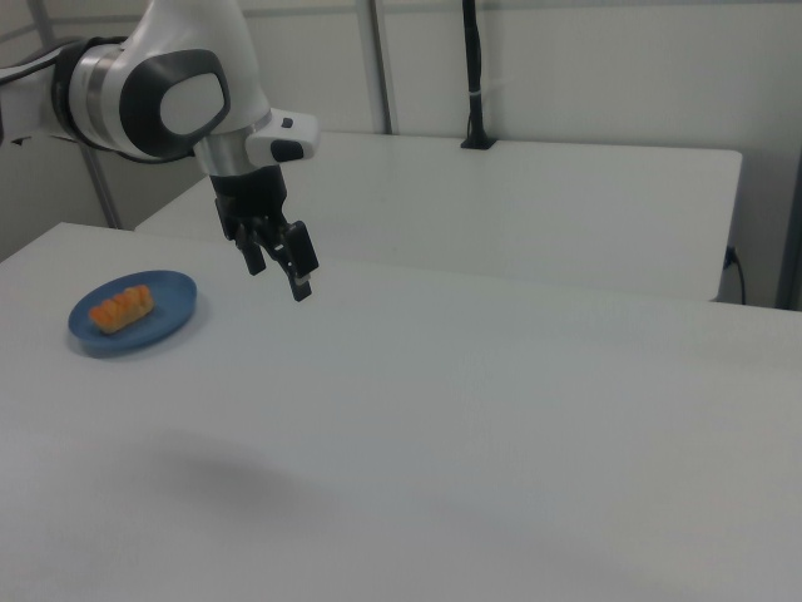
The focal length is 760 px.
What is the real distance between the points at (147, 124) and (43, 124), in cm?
12.2
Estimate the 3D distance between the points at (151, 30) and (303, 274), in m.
0.288
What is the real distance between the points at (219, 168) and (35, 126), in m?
0.171
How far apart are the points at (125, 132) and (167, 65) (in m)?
0.068
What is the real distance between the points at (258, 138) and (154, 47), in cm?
13.4
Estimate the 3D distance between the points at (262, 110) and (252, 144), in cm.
3.7
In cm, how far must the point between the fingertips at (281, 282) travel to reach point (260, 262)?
4.5
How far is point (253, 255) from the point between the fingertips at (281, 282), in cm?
5.0
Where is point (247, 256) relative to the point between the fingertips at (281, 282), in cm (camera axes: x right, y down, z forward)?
-4.2, -3.2, 0.6
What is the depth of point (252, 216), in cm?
81.3
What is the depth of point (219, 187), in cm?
80.0
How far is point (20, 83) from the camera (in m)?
0.675
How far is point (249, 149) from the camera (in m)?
0.762
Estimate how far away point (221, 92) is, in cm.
69.8
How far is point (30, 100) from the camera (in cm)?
68.5
